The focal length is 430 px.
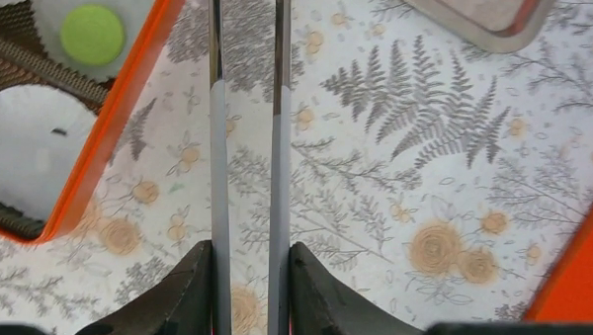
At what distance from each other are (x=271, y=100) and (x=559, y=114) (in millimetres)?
244

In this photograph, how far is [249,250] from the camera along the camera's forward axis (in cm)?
33.2

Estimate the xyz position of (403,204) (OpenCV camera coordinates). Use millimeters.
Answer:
(86, 30, 356)

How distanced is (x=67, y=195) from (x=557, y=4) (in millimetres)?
409

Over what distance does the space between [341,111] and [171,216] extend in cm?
15.7

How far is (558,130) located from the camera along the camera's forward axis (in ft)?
1.255

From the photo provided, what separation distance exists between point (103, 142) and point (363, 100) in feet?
0.652

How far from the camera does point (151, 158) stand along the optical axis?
0.318 metres

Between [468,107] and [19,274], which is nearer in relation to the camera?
[19,274]

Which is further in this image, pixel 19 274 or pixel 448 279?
pixel 448 279

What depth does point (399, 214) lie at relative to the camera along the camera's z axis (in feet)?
1.166

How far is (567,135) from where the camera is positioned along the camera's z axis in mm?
384

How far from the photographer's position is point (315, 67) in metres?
0.343

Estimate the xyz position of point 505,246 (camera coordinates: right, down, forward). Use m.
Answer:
(0.175, 0.067, 0.373)

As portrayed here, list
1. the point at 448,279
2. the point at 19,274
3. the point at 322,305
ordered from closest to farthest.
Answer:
the point at 322,305, the point at 19,274, the point at 448,279

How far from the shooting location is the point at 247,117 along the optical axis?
1.091 feet

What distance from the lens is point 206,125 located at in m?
0.326

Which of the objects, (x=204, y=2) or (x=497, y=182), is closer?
(x=204, y=2)

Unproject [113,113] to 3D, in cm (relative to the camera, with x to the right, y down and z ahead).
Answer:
(-11.7, -3.5, 26.5)

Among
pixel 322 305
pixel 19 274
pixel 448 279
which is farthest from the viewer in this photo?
pixel 448 279

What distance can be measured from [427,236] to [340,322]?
0.986ft

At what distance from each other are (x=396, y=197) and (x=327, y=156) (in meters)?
0.066

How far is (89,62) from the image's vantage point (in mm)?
294
